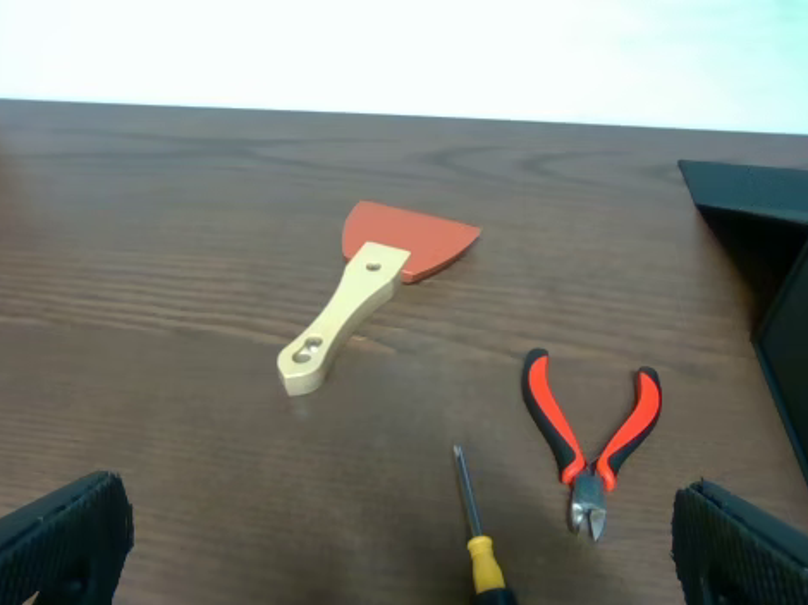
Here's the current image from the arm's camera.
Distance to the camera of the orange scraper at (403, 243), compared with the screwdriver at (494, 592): farther.
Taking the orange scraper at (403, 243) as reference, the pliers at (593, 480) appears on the right side in the photo.
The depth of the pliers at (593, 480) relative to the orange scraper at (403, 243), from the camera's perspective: closer.
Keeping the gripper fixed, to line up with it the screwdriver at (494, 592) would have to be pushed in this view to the left.
